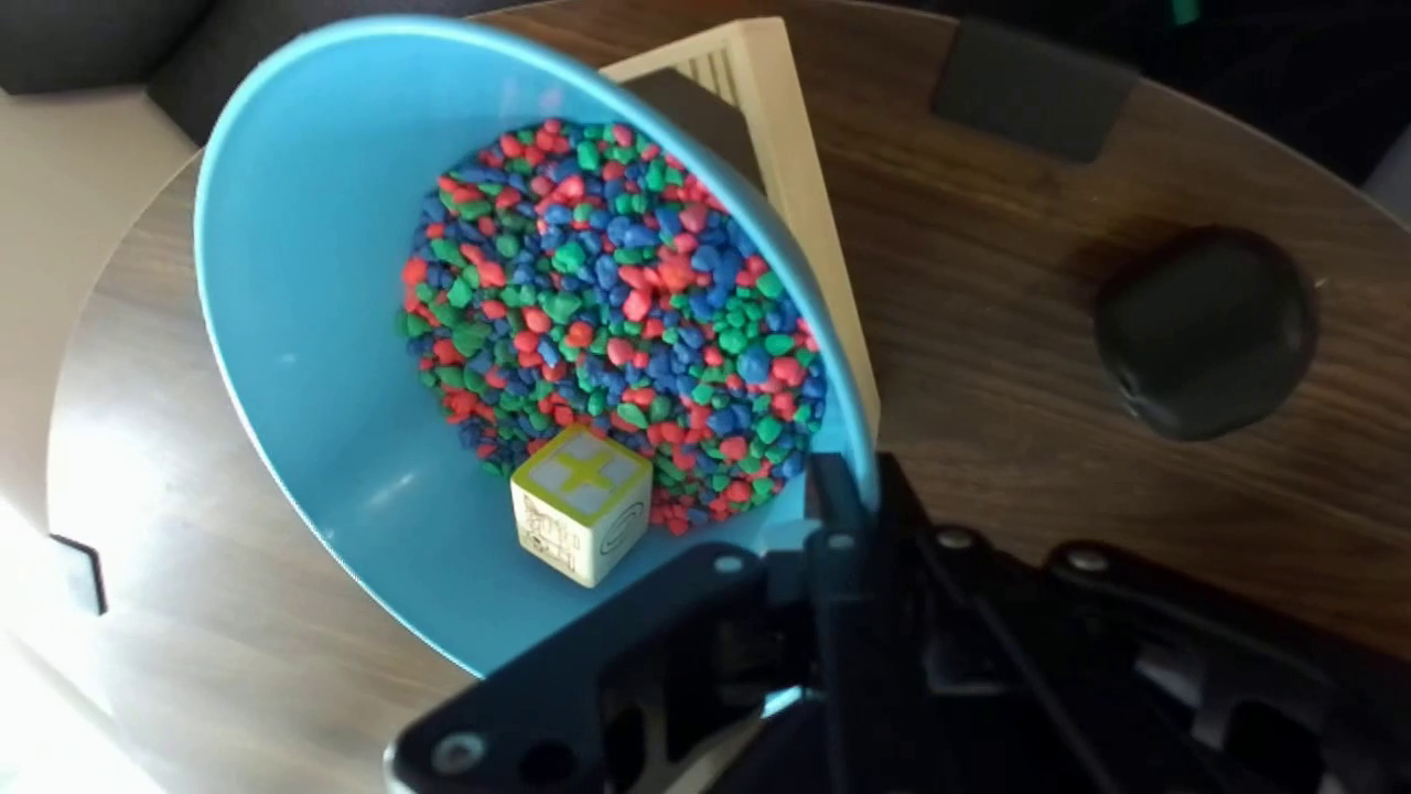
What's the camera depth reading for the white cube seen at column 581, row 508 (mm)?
212 mm
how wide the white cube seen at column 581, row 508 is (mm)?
41 mm
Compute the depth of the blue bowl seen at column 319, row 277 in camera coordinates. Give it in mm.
210 mm
